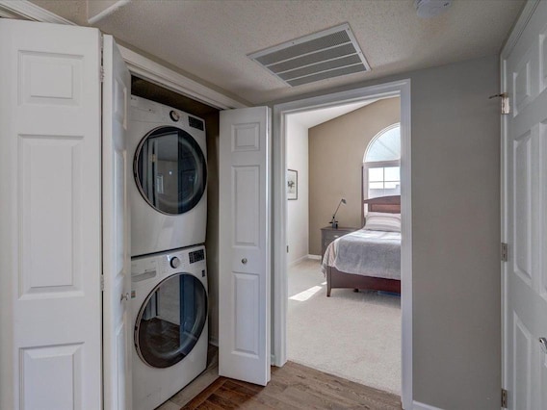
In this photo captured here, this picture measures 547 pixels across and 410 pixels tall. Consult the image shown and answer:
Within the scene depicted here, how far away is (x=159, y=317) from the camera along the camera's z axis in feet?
6.13

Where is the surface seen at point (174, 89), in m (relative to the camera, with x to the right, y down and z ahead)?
(-0.64, -0.75, 1.82)

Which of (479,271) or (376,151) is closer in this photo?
(479,271)

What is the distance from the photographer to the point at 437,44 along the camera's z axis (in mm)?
1525

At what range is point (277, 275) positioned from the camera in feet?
7.77

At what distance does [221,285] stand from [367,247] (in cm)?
229

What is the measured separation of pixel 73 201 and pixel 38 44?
616 mm

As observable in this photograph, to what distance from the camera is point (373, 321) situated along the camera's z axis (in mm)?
3257

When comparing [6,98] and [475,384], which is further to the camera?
[475,384]

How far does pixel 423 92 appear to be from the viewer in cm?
181

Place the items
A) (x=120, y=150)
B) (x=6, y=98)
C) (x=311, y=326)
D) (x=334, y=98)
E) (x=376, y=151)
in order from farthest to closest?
(x=376, y=151), (x=311, y=326), (x=334, y=98), (x=120, y=150), (x=6, y=98)

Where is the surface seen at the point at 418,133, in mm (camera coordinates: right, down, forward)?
(928, -460, 1824)

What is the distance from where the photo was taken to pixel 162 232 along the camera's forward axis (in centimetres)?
189

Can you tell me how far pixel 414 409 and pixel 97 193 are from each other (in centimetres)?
222

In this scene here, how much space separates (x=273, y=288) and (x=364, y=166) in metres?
4.49

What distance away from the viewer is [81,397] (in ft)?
3.73

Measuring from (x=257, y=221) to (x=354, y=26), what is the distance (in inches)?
53.6

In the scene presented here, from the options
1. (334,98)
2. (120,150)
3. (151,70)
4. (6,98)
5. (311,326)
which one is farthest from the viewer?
(311,326)

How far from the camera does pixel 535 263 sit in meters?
1.13

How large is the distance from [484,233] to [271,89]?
1.72 metres

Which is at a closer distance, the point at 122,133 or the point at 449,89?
the point at 122,133

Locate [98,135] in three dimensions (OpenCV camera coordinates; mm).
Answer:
(-722, -288, 1152)

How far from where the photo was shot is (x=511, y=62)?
1430mm
